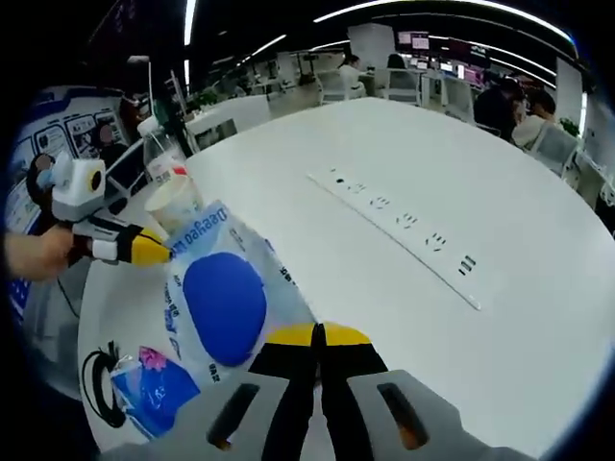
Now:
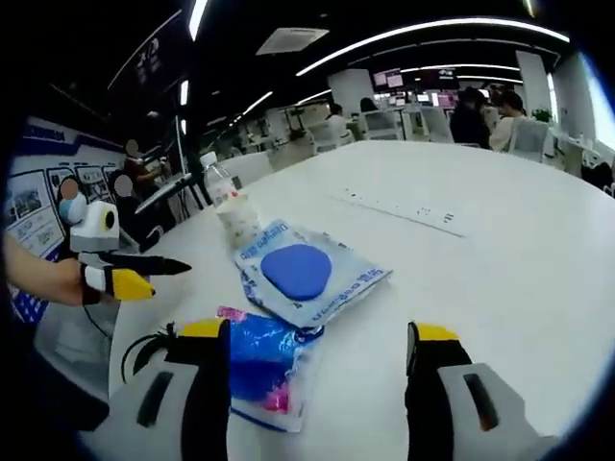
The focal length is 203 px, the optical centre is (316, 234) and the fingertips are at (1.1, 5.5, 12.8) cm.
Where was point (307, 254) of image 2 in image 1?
[239, 275]
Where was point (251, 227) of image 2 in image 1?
[189, 208]
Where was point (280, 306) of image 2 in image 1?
[195, 367]
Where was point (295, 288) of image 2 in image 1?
[211, 343]
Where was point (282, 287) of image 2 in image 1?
[199, 335]
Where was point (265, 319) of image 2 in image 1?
[185, 375]
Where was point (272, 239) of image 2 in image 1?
[204, 234]
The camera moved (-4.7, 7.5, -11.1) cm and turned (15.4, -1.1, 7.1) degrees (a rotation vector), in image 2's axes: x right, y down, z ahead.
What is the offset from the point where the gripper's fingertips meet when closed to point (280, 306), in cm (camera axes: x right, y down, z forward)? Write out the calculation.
In image 1: (195, 367)
Lens distortion: too large to triangulate
Depth by eye ~ 20.2 cm
Right of the camera ~ -3.8 cm
Down from the camera ~ 7.7 cm
From the fingertips = (right, down, depth) - fingertips = (-3.8, 7.7, 20.2) - (1.1, 5.5, 12.8) = (-4.9, 2.2, 7.4) cm
Would the fingertips close on that exact spot? no
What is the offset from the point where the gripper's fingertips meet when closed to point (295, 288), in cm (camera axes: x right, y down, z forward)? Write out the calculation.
In image 1: (211, 343)
Lens distortion: too large to triangulate
Depth by eye ~ 21.6 cm
Right of the camera ~ -2.3 cm
Down from the camera ~ 6.0 cm
From the fingertips = (right, down, depth) - fingertips = (-2.3, 6.0, 21.6) - (1.1, 5.5, 12.8) = (-3.4, 0.5, 8.8) cm
Would the fingertips close on that exact spot? no
